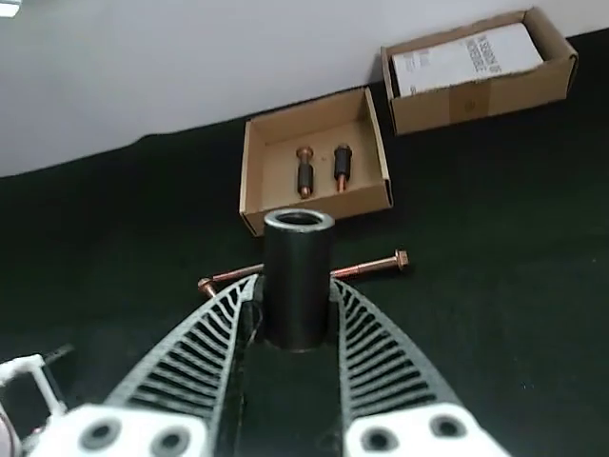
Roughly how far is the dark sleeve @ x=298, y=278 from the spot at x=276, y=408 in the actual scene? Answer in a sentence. A string stretched from the dark sleeve @ x=298, y=278 to the spot at x=276, y=408 would measure 26.2cm.
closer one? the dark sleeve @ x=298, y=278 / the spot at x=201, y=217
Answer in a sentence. Weighing the dark sleeve @ x=298, y=278 against the spot at x=201, y=217 for camera distance, the nearer is the dark sleeve @ x=298, y=278.
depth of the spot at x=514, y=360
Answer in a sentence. The distance from the camera to the spot at x=514, y=360 is 31.3cm.
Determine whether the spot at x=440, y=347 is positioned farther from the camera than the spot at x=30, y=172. No
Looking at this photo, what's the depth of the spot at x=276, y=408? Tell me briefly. The spot at x=276, y=408 lies at roughly 34.4cm from the camera.
